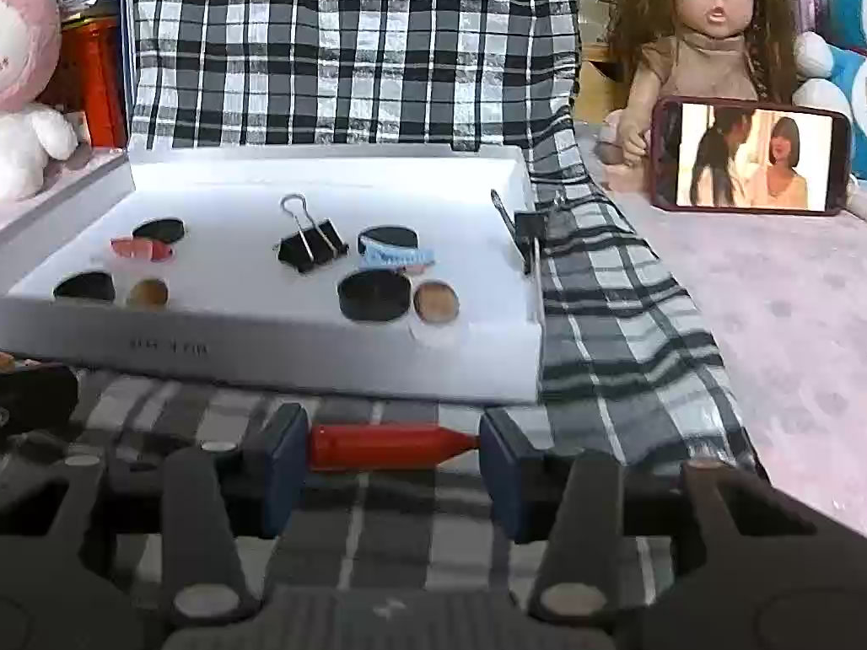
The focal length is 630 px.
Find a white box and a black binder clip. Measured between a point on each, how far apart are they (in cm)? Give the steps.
White box: pixel (242, 319), depth ≈ 23.7 cm
Black binder clip: pixel (317, 244), depth ≈ 34.3 cm
Difference across the image ≈ 3.7 cm
Depth difference = 34.3 - 23.7 = 10.6 cm
Total distance = √(difference across the image² + depth difference²) = √(3.7² + 10.6²) = 11.2 cm
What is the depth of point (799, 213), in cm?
40.3
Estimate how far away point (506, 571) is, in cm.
16.8
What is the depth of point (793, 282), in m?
0.31
